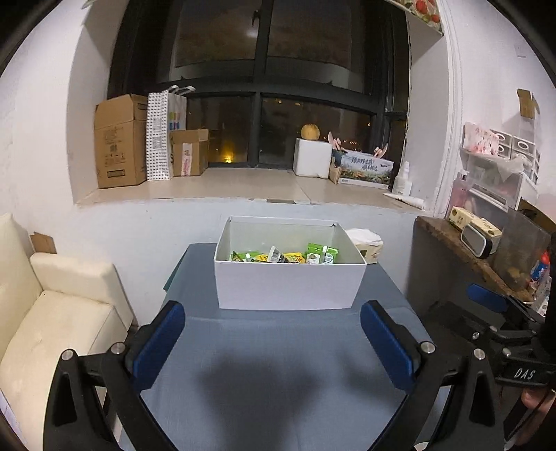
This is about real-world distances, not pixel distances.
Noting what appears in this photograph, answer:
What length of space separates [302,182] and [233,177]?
30.1cm

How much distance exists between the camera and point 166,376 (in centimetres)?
26.0

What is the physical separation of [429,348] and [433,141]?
981 mm

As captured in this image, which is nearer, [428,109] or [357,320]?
[357,320]

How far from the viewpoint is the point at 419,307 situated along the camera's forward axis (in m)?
1.05

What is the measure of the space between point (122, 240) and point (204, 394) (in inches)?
25.68

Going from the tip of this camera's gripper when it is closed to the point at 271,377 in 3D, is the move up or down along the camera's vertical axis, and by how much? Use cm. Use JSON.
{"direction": "down", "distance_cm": 18.4}

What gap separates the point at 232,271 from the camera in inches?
14.49

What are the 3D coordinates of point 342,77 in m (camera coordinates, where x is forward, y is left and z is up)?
(0.915, -0.393, 0.937)

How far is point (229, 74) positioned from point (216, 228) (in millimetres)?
875

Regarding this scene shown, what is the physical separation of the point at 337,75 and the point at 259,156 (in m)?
0.68

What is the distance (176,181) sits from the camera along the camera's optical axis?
2.646 ft

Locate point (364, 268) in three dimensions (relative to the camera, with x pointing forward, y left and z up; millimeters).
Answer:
(384, -174, -54)

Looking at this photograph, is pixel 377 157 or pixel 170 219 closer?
pixel 170 219

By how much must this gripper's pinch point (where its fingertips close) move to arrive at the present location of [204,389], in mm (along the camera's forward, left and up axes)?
(124, 106, -193)

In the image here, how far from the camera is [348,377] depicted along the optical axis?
28.9cm

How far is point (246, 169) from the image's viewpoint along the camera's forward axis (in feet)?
3.50

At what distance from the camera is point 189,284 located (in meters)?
0.47

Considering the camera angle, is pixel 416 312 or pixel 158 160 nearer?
pixel 158 160

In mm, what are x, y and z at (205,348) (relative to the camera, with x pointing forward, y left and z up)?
(325, 119, -188)

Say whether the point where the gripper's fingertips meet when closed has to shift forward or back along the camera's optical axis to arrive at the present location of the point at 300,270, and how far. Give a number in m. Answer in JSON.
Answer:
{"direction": "forward", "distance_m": 0.243}

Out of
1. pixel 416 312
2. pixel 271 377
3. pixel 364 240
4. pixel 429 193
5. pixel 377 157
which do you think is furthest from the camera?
pixel 416 312

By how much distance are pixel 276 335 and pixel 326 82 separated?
123.2 centimetres

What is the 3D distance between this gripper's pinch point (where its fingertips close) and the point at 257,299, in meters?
0.28

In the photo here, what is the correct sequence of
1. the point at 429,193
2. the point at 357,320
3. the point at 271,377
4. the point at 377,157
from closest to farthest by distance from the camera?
1. the point at 271,377
2. the point at 357,320
3. the point at 429,193
4. the point at 377,157

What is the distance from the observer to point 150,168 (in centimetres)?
78.2

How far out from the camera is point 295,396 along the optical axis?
26.1 centimetres
